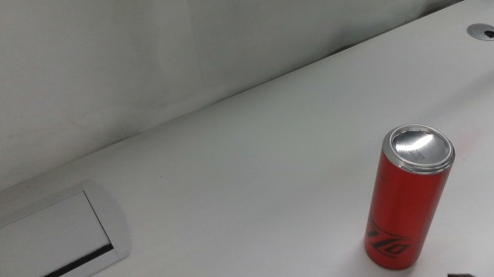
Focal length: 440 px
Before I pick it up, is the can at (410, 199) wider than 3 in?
no
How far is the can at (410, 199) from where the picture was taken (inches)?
~13 in
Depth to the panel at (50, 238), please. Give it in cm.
~45 cm
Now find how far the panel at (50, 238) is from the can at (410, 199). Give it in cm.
~36 cm
